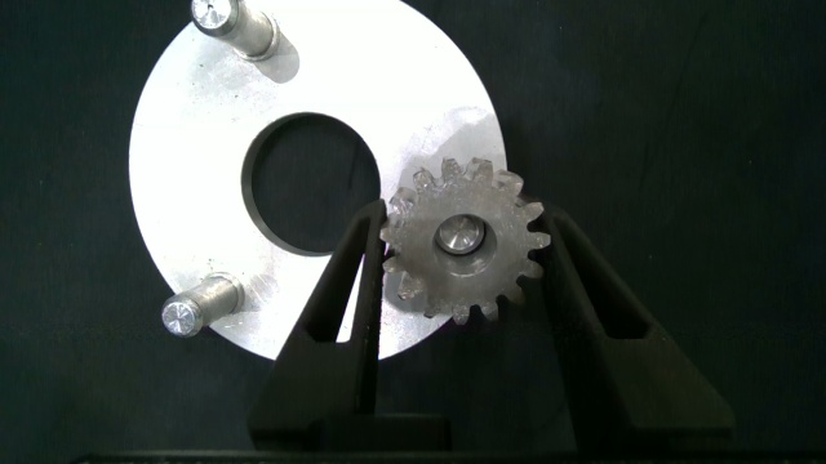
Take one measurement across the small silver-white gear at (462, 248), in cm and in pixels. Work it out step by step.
Actual span ~ 3.9 cm
Edge pixels: (446, 313), (484, 160)
Apparent span = sqrt((484 - 446)**2 + (313 - 160)**2) = 158 px
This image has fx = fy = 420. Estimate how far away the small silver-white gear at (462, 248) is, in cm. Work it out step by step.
Distance from the camera = focal length * actual span / apparent span = 420 * 3.9 / 158 = 10.4 cm
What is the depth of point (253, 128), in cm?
14.8
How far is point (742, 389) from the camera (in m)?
0.154
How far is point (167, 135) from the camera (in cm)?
15.0
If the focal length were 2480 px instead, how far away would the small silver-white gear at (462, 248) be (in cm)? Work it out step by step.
Distance from the camera = focal length * actual span / apparent span = 2480 * 3.9 / 158 = 61.2 cm
